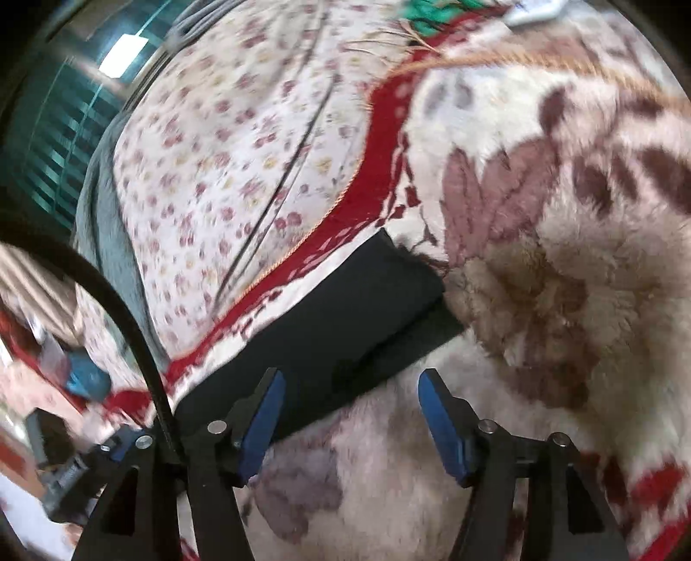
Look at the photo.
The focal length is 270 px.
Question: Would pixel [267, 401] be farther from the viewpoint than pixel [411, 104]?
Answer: nope

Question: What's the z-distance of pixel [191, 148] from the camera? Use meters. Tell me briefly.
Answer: Looking through the camera, pixel [191, 148] is about 0.389m away.

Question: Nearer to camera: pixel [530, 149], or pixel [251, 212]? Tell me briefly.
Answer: From the camera's viewpoint, the closer of pixel [530, 149] and pixel [251, 212] is pixel [530, 149].

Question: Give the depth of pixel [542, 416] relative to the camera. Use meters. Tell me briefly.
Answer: Pixel [542, 416] has a depth from the camera of 0.087m.

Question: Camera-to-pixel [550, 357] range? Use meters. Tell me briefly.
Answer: In this image, the depth of pixel [550, 357] is roughly 0.090m.

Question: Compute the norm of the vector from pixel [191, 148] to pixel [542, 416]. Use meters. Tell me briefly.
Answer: The 3D distance between pixel [191, 148] and pixel [542, 416] comes to 0.610m.

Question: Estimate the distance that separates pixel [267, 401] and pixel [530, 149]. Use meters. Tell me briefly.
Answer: As the crow flies, pixel [267, 401] to pixel [530, 149] is 0.156m.

